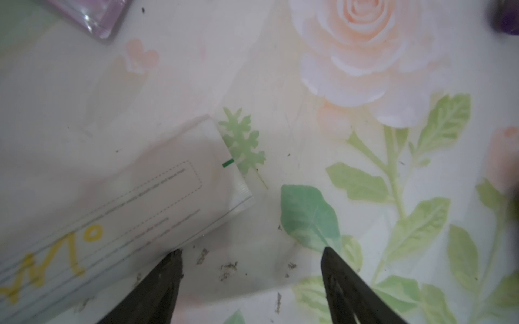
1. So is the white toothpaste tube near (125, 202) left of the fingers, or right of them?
left
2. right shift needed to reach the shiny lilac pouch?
No
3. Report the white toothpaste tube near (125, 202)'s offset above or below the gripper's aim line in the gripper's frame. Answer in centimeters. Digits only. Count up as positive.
2.8
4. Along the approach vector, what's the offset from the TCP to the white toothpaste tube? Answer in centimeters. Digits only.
1.0
